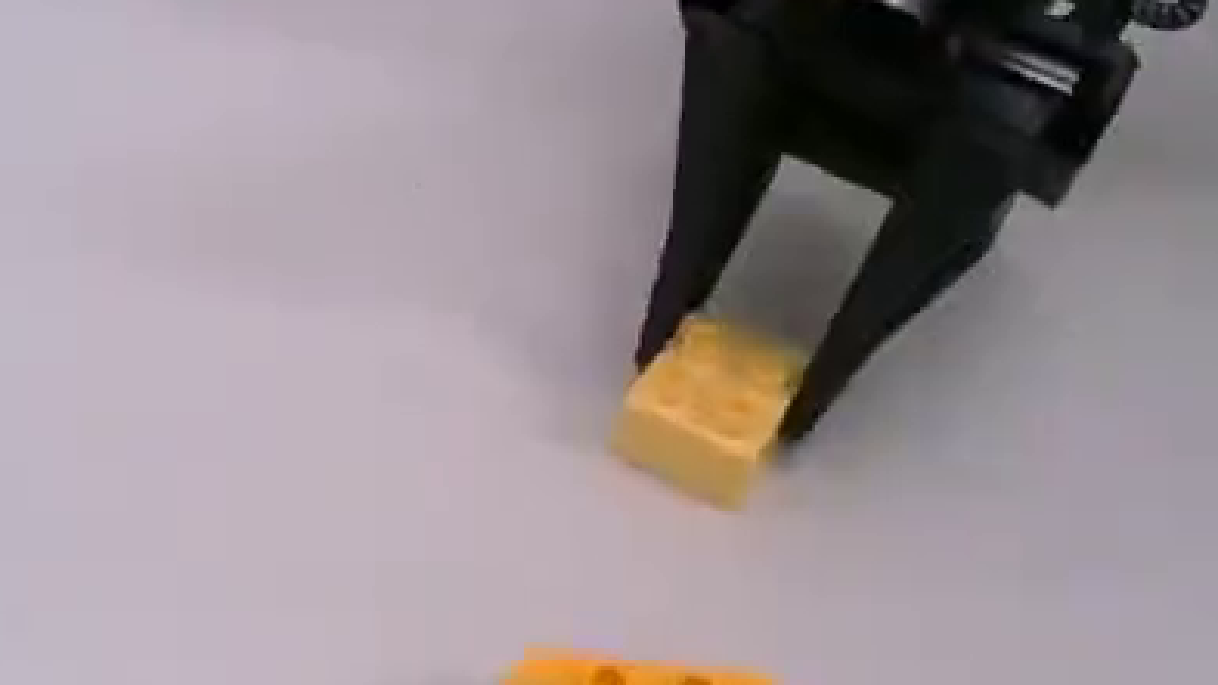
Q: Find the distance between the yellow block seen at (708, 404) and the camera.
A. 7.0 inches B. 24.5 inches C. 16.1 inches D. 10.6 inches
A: D
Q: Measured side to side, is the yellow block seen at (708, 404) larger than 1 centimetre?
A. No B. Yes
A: B
